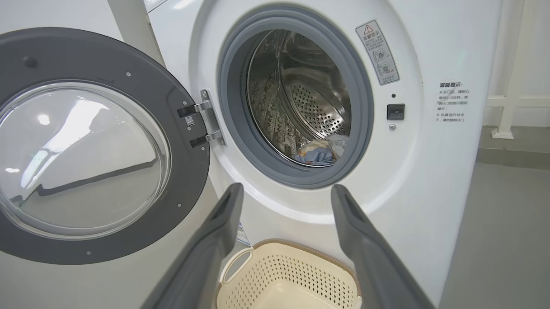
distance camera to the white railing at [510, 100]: 718 mm
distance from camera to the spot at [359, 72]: 288 mm
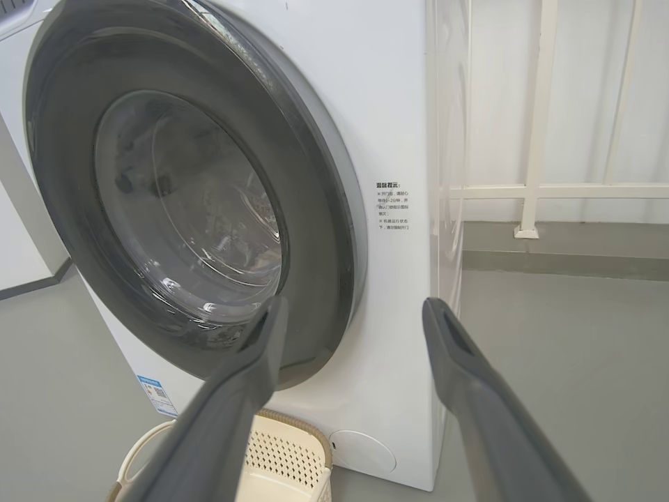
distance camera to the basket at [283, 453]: 516 mm
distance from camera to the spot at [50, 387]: 851 mm
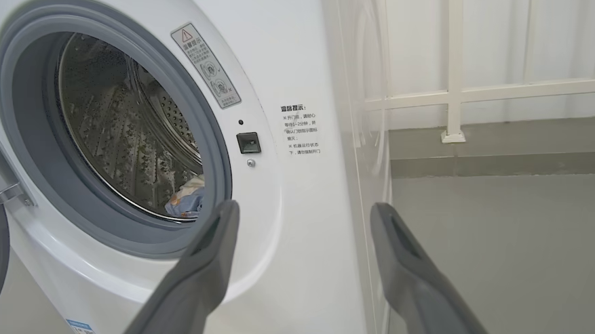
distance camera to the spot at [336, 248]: 325 mm
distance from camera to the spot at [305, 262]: 346 mm
